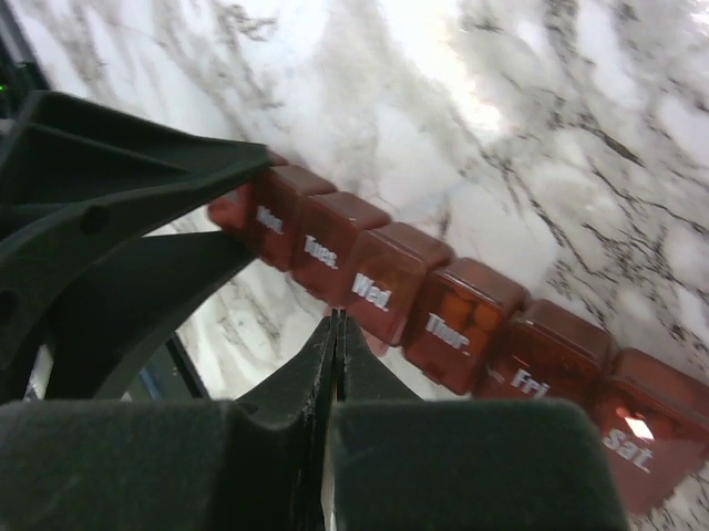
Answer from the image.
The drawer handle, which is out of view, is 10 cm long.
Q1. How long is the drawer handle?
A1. The drawer handle is 10 cm long.

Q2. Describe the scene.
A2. A translucent red weekly pill organizer lies diagonally on a marbled surface, its compartments labeled with white day abbreviations. Black gripper parts fill the left and bottom of the view, with one pair of jaws at the organizer's far end.

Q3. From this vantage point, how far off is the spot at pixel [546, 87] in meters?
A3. Estimated at 0.123 m.

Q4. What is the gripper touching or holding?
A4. One end of a red pill organizer

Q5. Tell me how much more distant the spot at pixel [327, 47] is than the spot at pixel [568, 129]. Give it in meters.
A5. 0.041 m more distance.

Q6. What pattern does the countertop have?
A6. Gray and white marbling

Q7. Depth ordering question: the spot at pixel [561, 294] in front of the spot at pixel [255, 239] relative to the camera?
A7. Yes.

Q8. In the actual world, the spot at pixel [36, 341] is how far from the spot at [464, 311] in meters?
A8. approx 0.138 m

